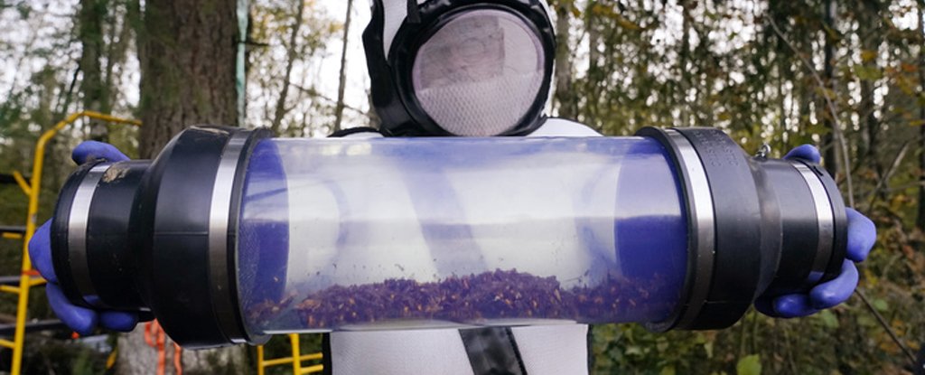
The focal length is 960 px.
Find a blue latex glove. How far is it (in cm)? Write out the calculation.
Position in the image: (47, 270)
Edge pixels: (77, 146), (77, 332)
Apparent span = 332 − 146 = 186 px
Real span ≈ 16.5 cm
Depth = focal length × real span / apparent span = 960 × 16.5 / 186 = 85.2 cm
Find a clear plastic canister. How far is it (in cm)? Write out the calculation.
Position in the image: (459, 233)
Edge pixels: (240, 237), (685, 229)
Apparent span = √((685 − 240)² + (237 − 229)²) = 445 px
Real span ≈ 37.9 cm
Depth = focal length × real span / apparent span = 960 × 37.9 / 445 = 81.8 cm
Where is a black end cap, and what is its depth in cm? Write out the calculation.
Position in the image: (189, 238)
Edge pixels: (189, 128), (189, 347)
Apparent span = 347 − 128 = 219 px
Real span ≈ 16.9 cm
Depth = focal length × real span / apparent span = 960 × 16.9 / 219 = 74.1 cm
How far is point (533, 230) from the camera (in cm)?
81.1
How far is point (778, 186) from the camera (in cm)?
79.6
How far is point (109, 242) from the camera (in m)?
0.78
